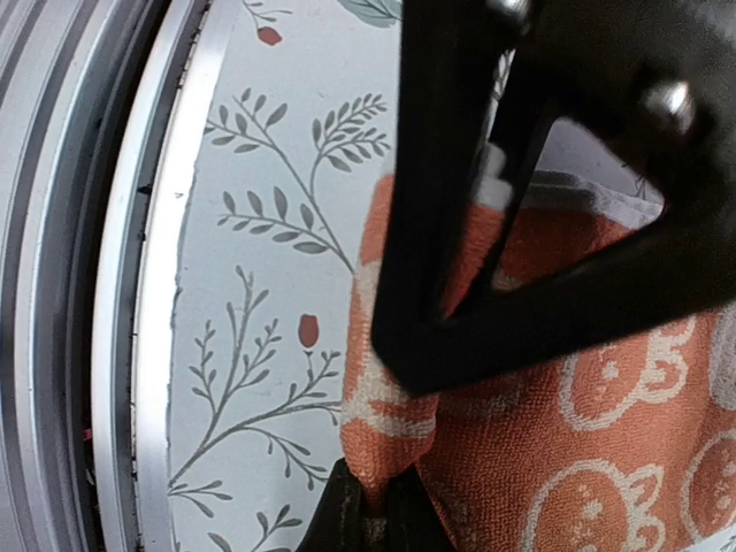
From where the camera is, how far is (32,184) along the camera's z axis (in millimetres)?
90

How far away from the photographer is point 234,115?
0.326 ft

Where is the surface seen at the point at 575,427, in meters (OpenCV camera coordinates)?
(0.061, 0.045, 0.099)

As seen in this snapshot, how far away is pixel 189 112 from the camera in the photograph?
0.11 m

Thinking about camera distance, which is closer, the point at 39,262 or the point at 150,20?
the point at 39,262

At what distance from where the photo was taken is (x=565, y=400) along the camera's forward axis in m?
0.10

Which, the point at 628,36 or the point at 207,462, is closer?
the point at 628,36

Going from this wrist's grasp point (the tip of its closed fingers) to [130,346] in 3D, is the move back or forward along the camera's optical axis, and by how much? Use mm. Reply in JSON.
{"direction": "forward", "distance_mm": 21}

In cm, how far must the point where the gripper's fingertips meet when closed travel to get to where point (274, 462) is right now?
2.8

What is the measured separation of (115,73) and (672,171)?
0.15 meters

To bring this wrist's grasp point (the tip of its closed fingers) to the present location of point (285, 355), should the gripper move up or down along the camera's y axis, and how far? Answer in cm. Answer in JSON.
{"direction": "up", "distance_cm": 3.1}

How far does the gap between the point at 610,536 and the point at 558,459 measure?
4.4 cm

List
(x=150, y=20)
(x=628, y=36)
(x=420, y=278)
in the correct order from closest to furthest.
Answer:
(x=628, y=36)
(x=420, y=278)
(x=150, y=20)

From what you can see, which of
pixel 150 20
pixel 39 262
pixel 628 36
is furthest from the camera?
pixel 150 20

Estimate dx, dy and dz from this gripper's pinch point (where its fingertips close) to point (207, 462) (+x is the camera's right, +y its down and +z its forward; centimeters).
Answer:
(-4.7, 0.1, 0.1)

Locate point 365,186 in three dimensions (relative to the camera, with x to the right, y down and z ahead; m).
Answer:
(-0.001, -0.023, 0.103)

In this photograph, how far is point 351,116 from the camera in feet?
0.34

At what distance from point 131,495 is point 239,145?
0.411ft

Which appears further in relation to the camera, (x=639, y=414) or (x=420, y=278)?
(x=639, y=414)

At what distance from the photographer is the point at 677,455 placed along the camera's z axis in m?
0.10

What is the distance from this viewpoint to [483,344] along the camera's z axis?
56 mm

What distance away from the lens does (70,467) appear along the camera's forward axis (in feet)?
0.33

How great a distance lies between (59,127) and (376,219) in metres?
0.11

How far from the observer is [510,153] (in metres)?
0.08

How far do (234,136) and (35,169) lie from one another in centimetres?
7.0

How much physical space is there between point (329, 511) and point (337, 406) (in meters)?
0.03

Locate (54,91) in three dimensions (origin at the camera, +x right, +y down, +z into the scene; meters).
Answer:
(-0.106, -0.061, 0.092)
